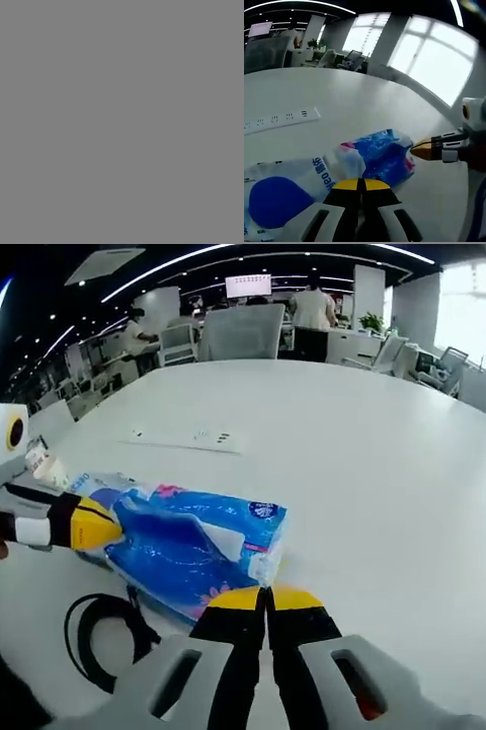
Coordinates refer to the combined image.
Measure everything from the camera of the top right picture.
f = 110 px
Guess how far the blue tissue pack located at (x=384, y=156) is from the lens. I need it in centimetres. 12.9 cm.
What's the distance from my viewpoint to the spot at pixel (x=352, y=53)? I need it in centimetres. 231.6 cm.
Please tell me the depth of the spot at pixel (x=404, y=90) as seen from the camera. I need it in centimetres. 82.8 cm.
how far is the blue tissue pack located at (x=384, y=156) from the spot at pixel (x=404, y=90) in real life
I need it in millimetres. 820 mm.
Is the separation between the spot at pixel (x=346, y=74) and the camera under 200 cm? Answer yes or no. Yes.
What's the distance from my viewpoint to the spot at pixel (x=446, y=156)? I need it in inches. 4.8 in.
